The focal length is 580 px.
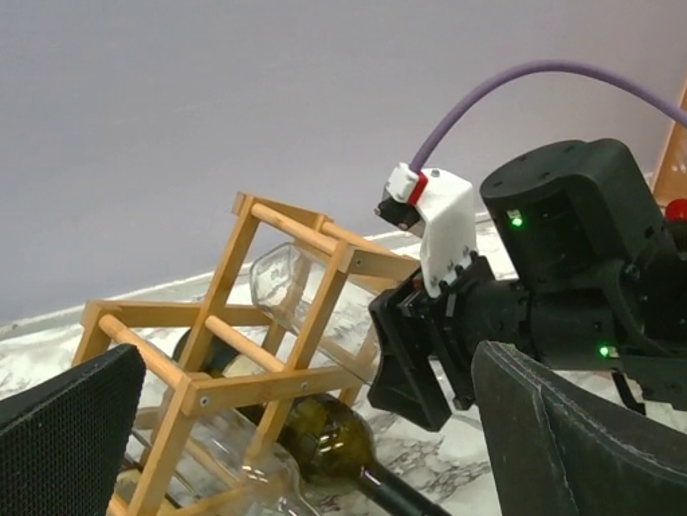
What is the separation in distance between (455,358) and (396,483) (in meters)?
0.143

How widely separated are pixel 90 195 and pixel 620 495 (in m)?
0.691

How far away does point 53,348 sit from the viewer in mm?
713

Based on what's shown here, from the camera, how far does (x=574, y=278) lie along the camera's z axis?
0.290 metres

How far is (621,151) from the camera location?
271 mm

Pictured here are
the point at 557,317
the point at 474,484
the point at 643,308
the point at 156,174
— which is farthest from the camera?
the point at 156,174

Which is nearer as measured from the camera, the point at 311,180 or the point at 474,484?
the point at 474,484

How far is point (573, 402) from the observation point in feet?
0.327

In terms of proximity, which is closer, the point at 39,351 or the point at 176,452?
the point at 176,452

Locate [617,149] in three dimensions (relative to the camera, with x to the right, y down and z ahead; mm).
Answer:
(126, -50, 271)

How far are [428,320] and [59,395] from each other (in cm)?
27.8

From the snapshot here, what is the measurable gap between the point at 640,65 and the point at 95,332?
2.291 feet

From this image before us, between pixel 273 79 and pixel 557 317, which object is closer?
pixel 557 317

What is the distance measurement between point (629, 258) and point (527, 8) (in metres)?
0.474

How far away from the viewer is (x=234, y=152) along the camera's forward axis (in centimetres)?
68.2

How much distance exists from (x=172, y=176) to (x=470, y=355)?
45.1 centimetres

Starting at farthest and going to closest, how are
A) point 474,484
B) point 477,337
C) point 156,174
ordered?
point 156,174
point 474,484
point 477,337

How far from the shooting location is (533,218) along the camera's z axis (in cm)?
28.2

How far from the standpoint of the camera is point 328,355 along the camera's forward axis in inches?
19.26

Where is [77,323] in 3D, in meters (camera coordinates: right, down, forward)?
(-0.344, 0.084, 0.740)

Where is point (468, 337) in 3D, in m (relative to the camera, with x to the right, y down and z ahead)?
(0.078, 0.050, 0.361)

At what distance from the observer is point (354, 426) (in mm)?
482

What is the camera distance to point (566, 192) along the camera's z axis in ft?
0.882
